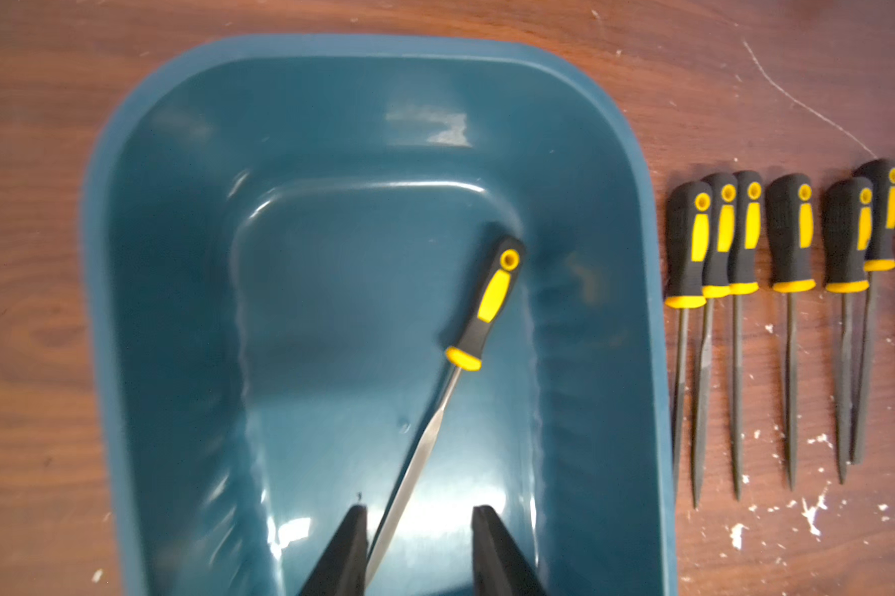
Query: Could you estimate how far the dark teal storage box at <312, 176> is from the camera?
A. 14.9 cm
B. 27.2 cm
C. 49.5 cm
Result: A.
Query: Which way must you shift to be aligned with the dark teal storage box at <312, 176>: left or right?
A. right
B. left
Result: B.
Query: In the wrist camera's image, what's the vertical gap between the dark teal storage box at <312, 176> and the gripper's pointing direction?
A. up by 7.3 cm
B. down by 7.3 cm
Result: A.
